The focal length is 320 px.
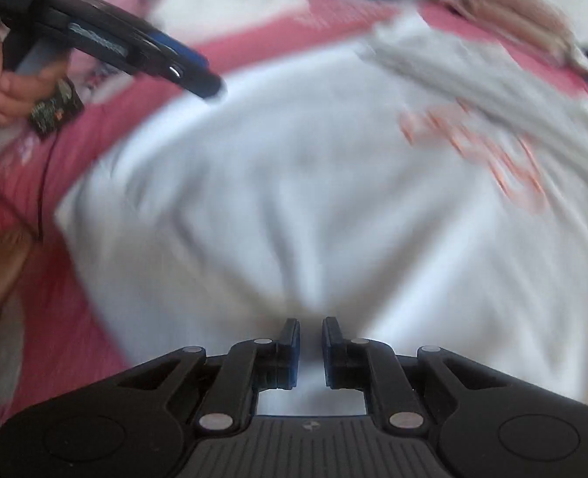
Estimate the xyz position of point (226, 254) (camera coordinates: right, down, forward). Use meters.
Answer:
(-0.040, 0.009, 0.190)

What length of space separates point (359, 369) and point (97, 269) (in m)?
0.185

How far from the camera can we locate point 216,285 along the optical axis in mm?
179

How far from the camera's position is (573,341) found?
141 millimetres

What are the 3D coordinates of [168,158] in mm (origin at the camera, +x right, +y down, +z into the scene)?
(-102, -66, 248)

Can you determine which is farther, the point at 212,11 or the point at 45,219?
the point at 212,11

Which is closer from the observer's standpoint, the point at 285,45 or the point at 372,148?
the point at 372,148

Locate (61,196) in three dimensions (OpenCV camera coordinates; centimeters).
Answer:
(-21.3, -4.1, 24.2)

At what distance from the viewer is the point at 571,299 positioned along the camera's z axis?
6.22 inches

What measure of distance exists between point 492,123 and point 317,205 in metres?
0.213

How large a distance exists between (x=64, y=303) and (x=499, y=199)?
32.3 centimetres

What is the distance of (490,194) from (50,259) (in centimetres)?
34.0

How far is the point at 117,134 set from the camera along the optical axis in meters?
0.282

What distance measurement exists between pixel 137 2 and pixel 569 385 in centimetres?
68.1

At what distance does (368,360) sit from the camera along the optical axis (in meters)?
0.082

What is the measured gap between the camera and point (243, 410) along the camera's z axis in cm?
6.1

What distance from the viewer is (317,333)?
153 millimetres

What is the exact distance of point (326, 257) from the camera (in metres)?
0.186

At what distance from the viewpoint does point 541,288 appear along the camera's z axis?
0.542 feet

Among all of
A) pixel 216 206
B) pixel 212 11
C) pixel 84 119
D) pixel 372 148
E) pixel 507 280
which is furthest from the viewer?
pixel 212 11

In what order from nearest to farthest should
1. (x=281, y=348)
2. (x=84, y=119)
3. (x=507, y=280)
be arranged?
1. (x=281, y=348)
2. (x=507, y=280)
3. (x=84, y=119)

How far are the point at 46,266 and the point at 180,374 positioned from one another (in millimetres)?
209

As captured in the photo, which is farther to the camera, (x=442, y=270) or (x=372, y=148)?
(x=372, y=148)
